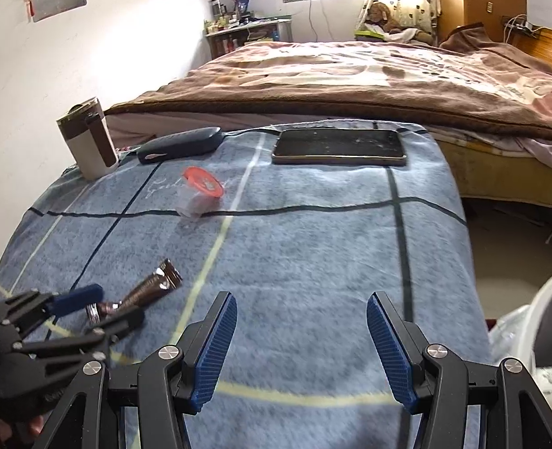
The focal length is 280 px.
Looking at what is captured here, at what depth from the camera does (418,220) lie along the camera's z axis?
0.202 m

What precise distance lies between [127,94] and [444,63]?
181.2 cm

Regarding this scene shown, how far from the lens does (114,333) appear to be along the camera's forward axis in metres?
0.151

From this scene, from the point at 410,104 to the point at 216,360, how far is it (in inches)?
26.47

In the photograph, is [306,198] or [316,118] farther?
[316,118]

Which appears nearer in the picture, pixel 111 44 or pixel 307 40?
pixel 111 44

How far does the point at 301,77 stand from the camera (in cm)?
83.4

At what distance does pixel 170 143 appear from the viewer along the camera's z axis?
377 millimetres

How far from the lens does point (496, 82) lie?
766 millimetres

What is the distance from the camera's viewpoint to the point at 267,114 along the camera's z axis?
636 millimetres

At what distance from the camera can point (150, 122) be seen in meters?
0.699

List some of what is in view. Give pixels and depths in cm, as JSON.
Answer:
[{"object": "wrapper", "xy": [149, 289], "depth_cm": 20.4}, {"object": "white-and-brown tumbler", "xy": [88, 141], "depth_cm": 35.4}, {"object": "brown blanket", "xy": [373, 76], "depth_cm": 79.2}, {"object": "dark case", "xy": [181, 144], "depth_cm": 37.1}, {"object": "phone", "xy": [340, 148], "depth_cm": 31.0}]

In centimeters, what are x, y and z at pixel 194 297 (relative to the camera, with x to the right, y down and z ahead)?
(-6.3, 5.5, 20.0)

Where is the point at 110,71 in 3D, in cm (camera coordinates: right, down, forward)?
(-101.3, -91.3, 126.1)

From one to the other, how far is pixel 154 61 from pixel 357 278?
6.783ft

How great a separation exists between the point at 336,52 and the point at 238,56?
529mm

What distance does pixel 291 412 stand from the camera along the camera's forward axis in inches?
5.02
